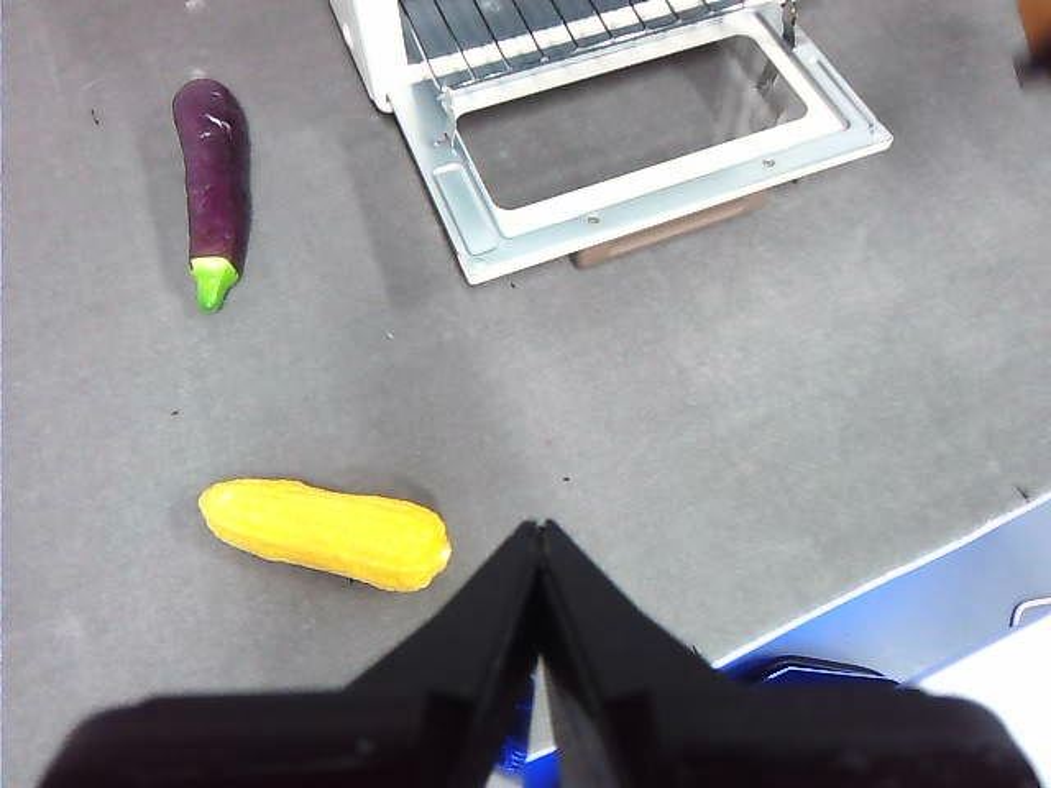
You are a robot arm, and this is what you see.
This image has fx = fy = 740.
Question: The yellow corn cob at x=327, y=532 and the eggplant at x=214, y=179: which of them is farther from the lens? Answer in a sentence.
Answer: For the yellow corn cob at x=327, y=532 versus the eggplant at x=214, y=179, the deeper object is the eggplant.

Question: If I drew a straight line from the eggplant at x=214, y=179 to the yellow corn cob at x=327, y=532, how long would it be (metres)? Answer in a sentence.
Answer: The vector from the eggplant at x=214, y=179 to the yellow corn cob at x=327, y=532 has a length of 0.251 m.

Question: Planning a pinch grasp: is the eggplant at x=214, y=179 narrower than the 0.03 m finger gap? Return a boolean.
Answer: false

